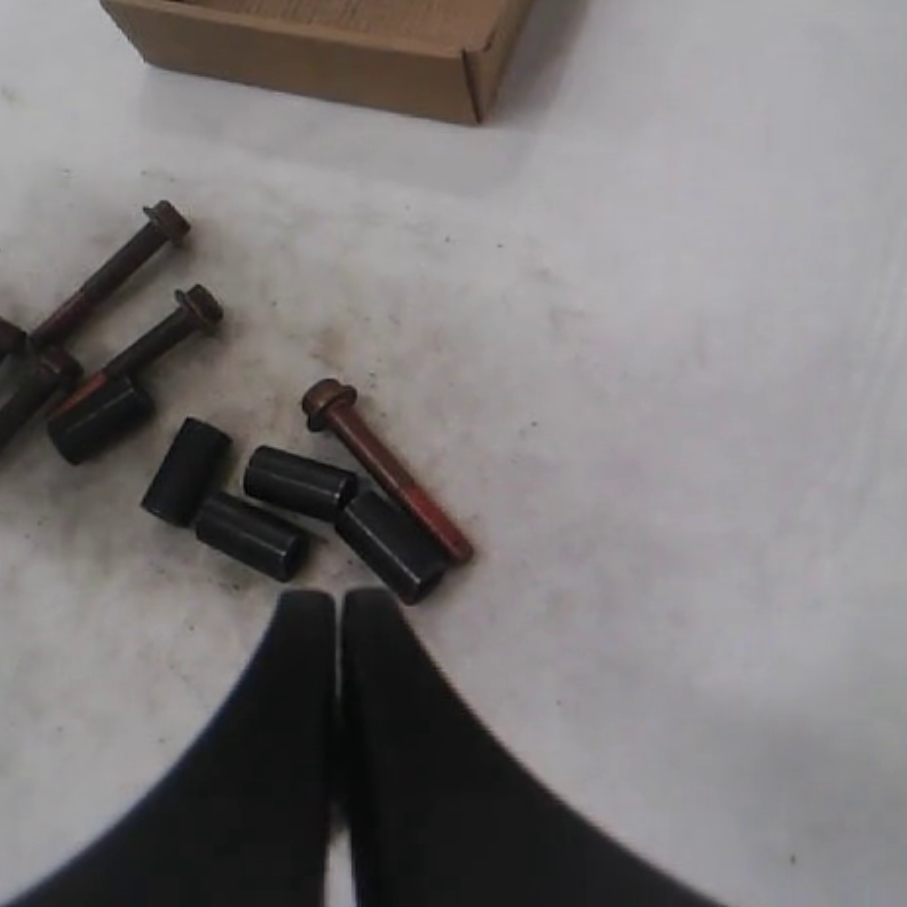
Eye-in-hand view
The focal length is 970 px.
(1) Report the depth value at the lone bolt. Round it. Write numbers in words.
Solution: thirty-one centimetres
(2) how long the sleeves in real life
Round it. Write numbers in words.
Solution: four centimetres
(3) How far away does the box sit from the point where this was shot? Round it. Write numbers in words.
Solution: thirty-five centimetres
